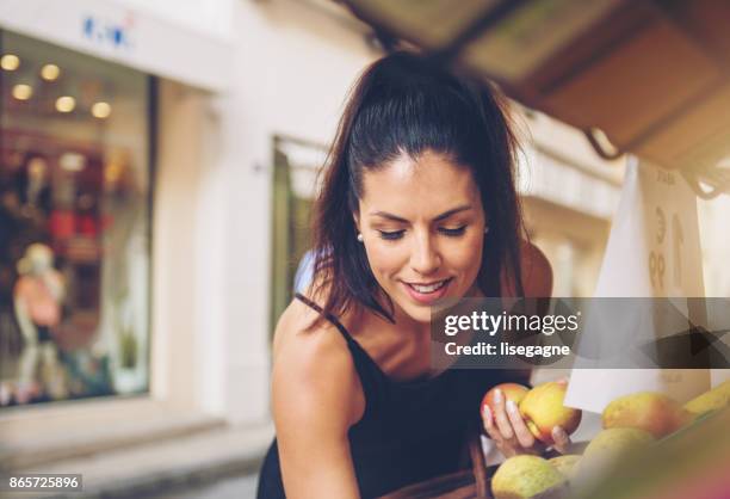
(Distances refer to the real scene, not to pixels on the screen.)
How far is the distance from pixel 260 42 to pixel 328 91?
464mm

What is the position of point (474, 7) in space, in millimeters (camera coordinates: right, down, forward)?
(122, -269, 891)

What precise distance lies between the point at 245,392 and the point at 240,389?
4cm

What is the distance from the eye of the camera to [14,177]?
16.0 feet

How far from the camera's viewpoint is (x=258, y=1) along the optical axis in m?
1.68

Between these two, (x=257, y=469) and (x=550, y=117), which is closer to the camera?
(x=550, y=117)

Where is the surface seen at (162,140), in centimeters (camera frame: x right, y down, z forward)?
(-73, -39, 289)

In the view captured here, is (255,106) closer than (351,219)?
No

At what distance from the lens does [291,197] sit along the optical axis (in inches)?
62.4

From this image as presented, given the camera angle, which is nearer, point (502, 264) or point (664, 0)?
point (664, 0)

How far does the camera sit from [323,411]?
121cm

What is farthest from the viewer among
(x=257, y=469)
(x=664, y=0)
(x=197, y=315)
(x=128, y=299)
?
(x=128, y=299)

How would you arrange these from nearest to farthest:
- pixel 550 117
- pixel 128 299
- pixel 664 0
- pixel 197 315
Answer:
1. pixel 664 0
2. pixel 550 117
3. pixel 197 315
4. pixel 128 299

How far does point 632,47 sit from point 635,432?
61 centimetres

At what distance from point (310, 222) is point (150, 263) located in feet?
6.98

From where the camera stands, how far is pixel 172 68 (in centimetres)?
329

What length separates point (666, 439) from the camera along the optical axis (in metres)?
1.14

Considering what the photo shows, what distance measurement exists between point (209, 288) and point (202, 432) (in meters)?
0.36

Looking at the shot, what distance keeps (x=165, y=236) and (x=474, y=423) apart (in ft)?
5.34

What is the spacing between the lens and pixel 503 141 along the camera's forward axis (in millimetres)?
1248

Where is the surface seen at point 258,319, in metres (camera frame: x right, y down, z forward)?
(-0.20, 0.13, 1.49)

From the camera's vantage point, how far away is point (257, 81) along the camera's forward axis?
187 cm

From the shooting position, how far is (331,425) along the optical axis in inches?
47.6
